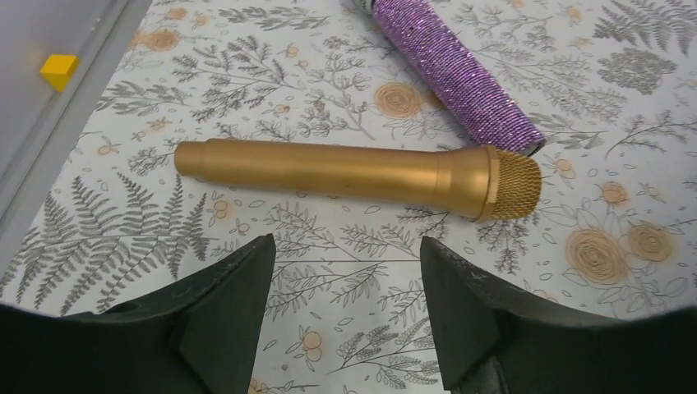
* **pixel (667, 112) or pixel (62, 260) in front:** Pixel (62, 260).
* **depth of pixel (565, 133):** 0.278 meters.
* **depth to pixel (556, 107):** 0.291 meters.
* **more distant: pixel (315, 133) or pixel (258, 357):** Pixel (315, 133).
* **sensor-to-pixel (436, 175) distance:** 0.213 meters.
